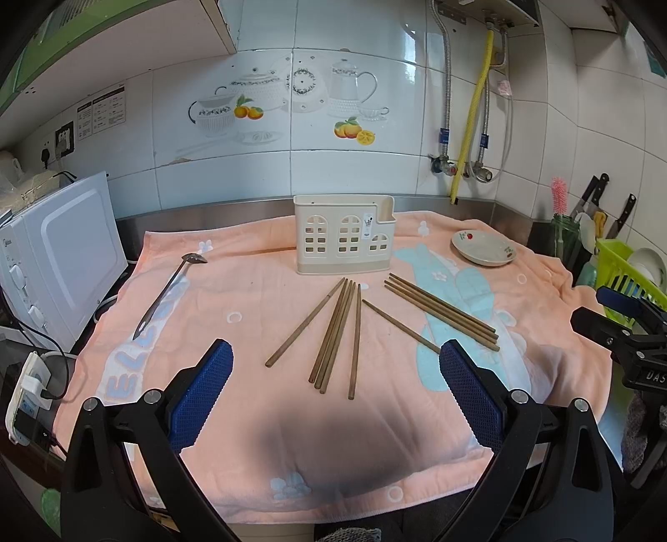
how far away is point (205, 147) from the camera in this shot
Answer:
0.470 meters
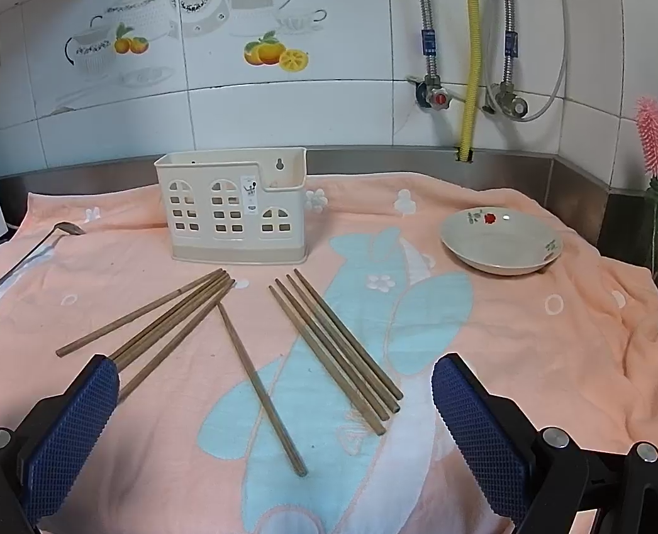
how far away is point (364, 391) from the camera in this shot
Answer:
0.324 meters
